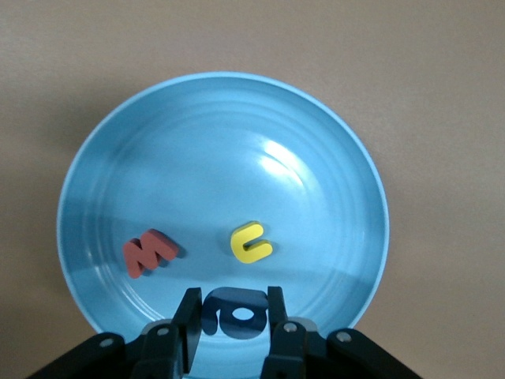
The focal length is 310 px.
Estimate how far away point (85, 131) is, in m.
0.189
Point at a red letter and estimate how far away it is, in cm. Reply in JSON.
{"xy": [151, 253], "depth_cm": 19.5}
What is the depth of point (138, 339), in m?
0.119
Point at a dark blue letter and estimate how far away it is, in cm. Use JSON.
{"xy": [237, 315], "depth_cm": 14.3}
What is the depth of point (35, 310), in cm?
21.0
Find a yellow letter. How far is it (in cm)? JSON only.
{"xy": [240, 246], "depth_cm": 19.6}
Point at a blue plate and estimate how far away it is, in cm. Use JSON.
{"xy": [222, 158], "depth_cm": 19.2}
